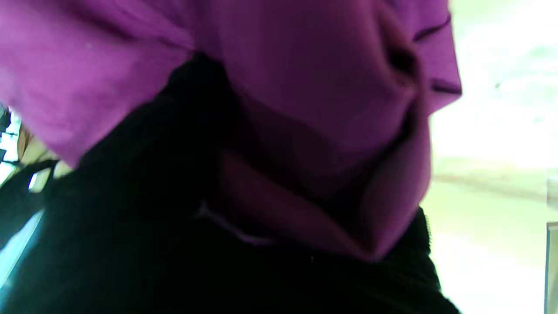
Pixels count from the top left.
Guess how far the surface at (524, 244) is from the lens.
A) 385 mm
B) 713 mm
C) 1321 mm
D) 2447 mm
A

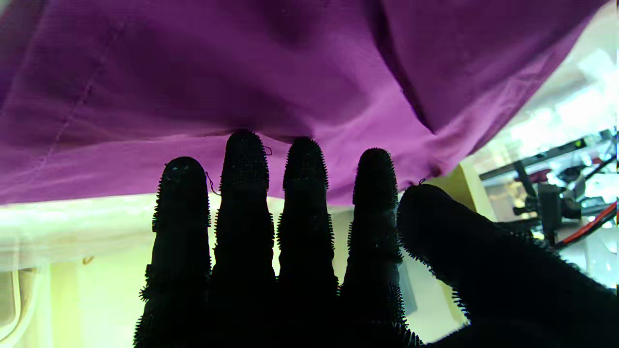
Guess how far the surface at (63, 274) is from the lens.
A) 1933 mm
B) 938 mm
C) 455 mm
C

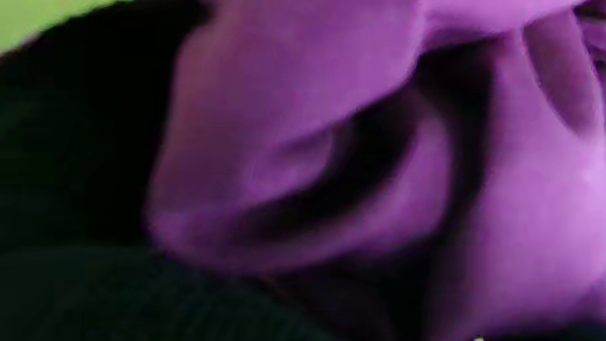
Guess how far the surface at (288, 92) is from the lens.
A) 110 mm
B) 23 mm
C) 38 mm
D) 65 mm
D

